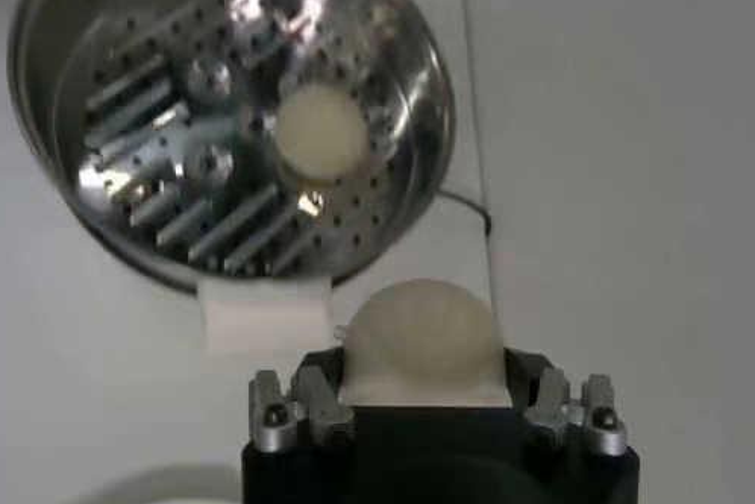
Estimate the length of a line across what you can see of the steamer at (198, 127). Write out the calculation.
Actual size ≈ 29.3 cm
Opposite edges: (21, 127), (454, 127)
Size in pixels = 454 − 21 = 433 px
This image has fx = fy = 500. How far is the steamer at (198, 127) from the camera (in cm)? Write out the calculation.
Depth = focal length × actual size / size in pixels = 500 × 29.3 / 433 = 33.8 cm
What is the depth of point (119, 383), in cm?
45.7
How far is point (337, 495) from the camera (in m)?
0.130
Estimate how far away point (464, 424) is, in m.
0.160
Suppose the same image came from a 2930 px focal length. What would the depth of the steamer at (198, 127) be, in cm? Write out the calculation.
Depth = focal length × actual size / size in pixels = 2930 × 29.3 / 433 = 198.3 cm
